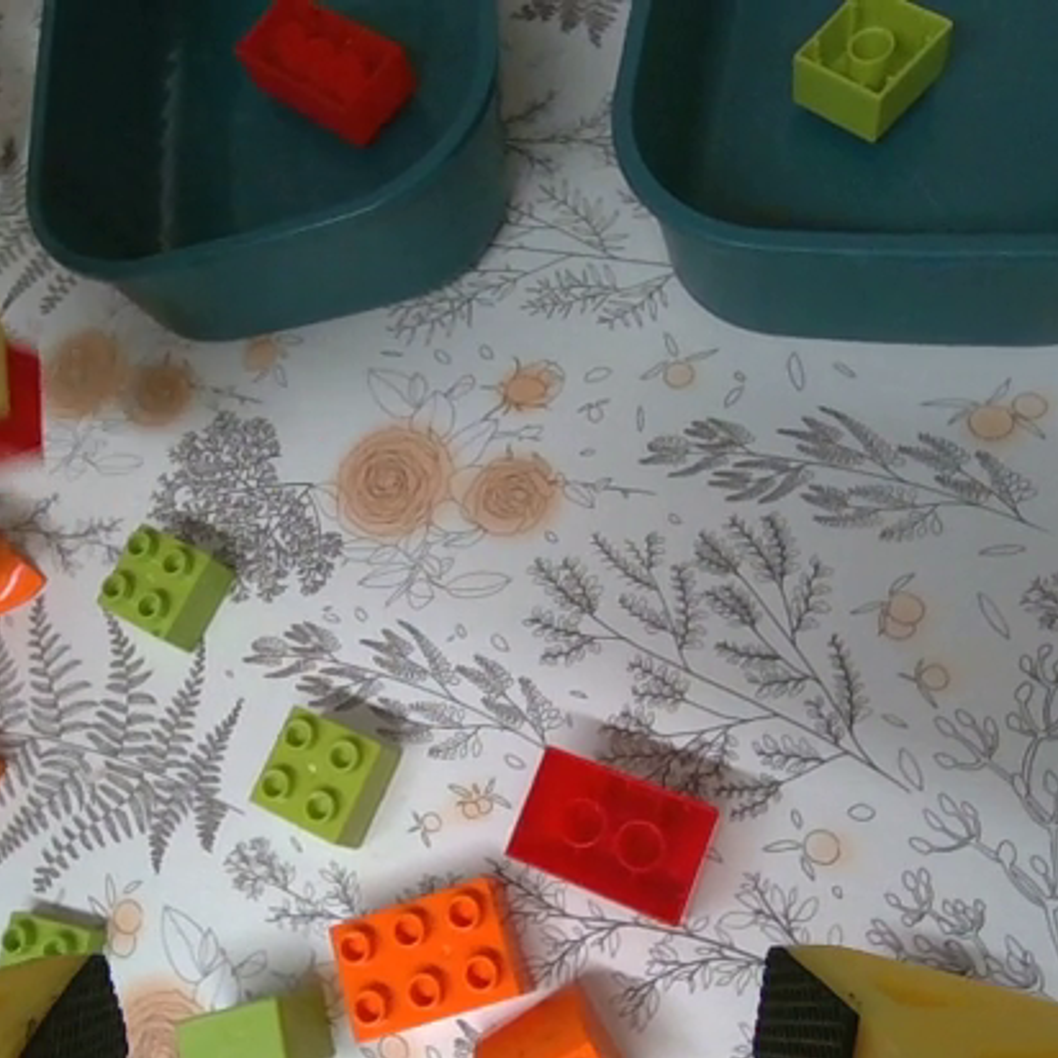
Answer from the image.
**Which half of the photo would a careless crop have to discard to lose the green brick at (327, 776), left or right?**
left

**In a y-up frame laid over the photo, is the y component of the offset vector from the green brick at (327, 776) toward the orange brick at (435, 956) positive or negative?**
negative

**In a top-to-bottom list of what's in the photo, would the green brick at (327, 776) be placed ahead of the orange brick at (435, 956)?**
yes

